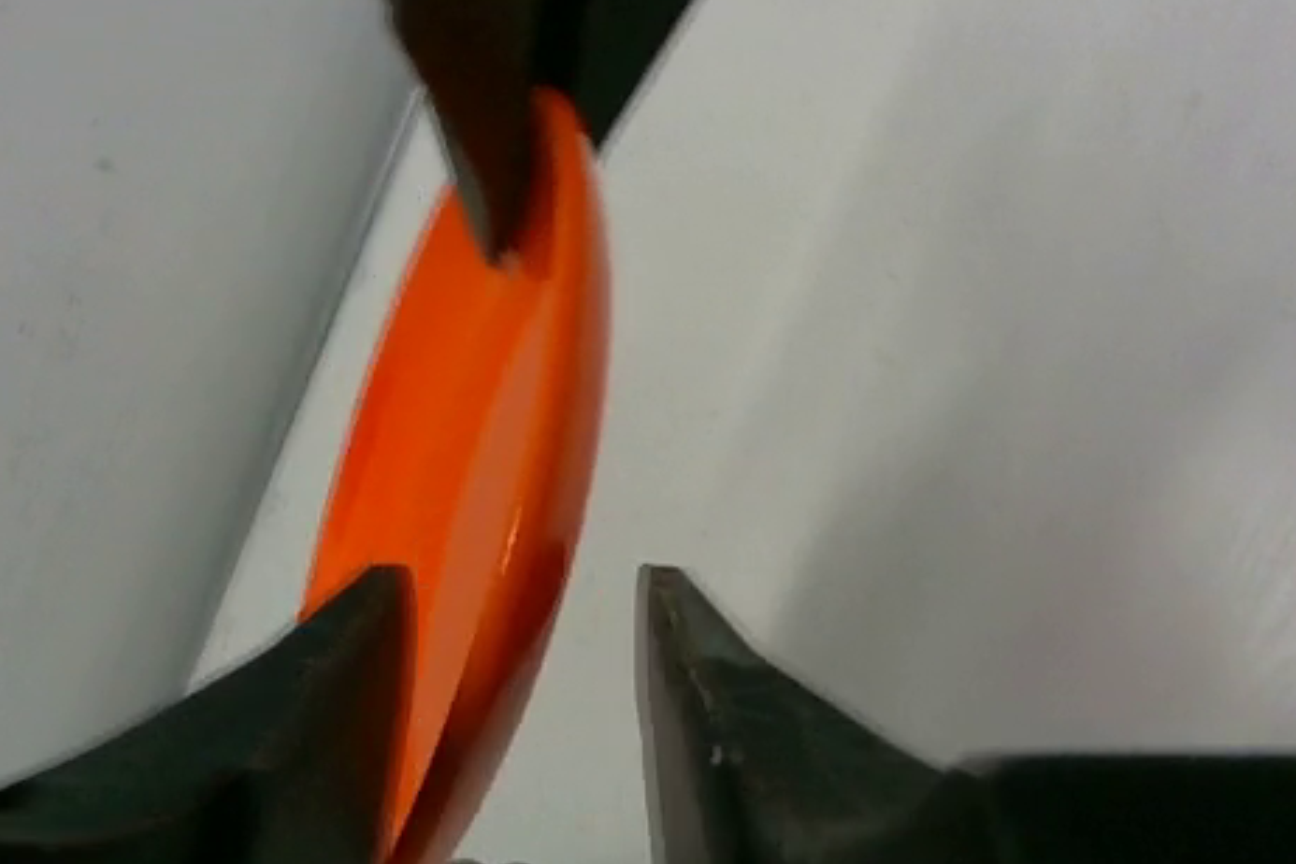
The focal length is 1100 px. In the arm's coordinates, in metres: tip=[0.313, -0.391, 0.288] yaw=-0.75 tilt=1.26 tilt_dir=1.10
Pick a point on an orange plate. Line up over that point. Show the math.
Orange plate: pixel (461, 483)
Going straight down, the gripper lands at: (1101, 690)
Offset right in the picture ≈ -0.053 m
Offset up in the picture ≈ 0.032 m
Picture right, in the arm's axes = (cos(yaw), sin(yaw)) = (cos(-0.75), sin(-0.75)) = (0.732, -0.682)
Picture up, in the arm's axes = (-sin(yaw), cos(yaw)) = (0.682, 0.732)
Move = offset right * picture right + offset up * picture up = -0.053 * (0.732, -0.682) + 0.032 * (0.682, 0.732) = (-0.017, 0.060) m
Target = tip + move = (0.313, -0.391) + (-0.017, 0.060) = (0.296, -0.331) m
Length of the move = sqrt((-0.017)^2 + 0.060^2) = 0.062 m
Lined up already (within 0.02 m)? 0.062 >= 0.02, so no
